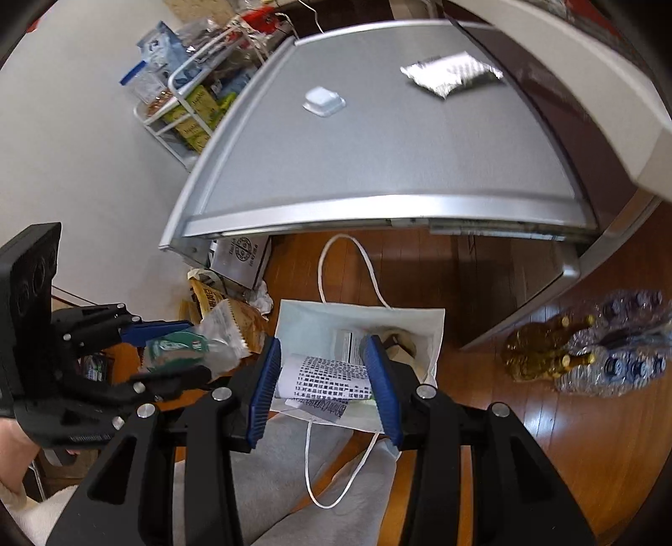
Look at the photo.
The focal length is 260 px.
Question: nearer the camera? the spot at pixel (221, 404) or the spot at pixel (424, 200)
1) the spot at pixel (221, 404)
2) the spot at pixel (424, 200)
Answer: 1

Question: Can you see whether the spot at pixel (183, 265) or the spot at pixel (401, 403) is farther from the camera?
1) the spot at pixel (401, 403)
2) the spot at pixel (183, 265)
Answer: 2

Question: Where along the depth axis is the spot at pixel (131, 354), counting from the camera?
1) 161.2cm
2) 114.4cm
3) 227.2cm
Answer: 2

